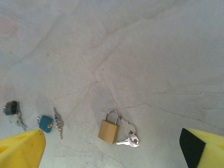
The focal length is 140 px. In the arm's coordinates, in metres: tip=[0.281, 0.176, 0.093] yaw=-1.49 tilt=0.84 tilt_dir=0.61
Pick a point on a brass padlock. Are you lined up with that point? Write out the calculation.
Brass padlock: pixel (108, 131)
Going straight down, the gripper lands at: (147, 128)
Error right in the image ≈ -0.049 m
Error up in the image ≈ -0.004 m
Image right, in the arm's axes = (cos(yaw), sin(yaw)) = (cos(-1.49), sin(-1.49)) = (0.081, -0.997)
Image up, in the arm's axes = (-sin(yaw), cos(yaw)) = (0.997, 0.081)
Move = error right × image right + error up × image up = -0.049 × (0.081, -0.997) + (-0.004) × (0.997, 0.081) = (-0.008, 0.049) m
Target = tip + move = (0.281, 0.176) + (-0.008, 0.049) = (0.273, 0.225) m
Distance to move = √((-0.008)² + 0.049²) = 0.050 m
Lined up (within 0.02 m)? 0.050 ≥ 0.02, so no
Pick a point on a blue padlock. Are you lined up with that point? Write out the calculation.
Blue padlock: pixel (45, 122)
Going straight down, the gripper lands at: (147, 128)
Error right in the image ≈ -0.179 m
Error up in the image ≈ 0.005 m
Image right, in the arm's axes = (cos(yaw), sin(yaw)) = (cos(-1.49), sin(-1.49)) = (0.081, -0.997)
Image up, in the arm's axes = (-sin(yaw), cos(yaw)) = (0.997, 0.081)
Move = error right × image right + error up × image up = -0.179 × (0.081, -0.997) + 0.005 × (0.997, 0.081) = (-0.010, 0.179) m
Target = tip + move = (0.281, 0.176) + (-0.010, 0.179) = (0.271, 0.355) m
Distance to move = √((-0.010)² + 0.179²) = 0.179 m
Lined up (within 0.02 m)? 0.179 ≥ 0.02, so no
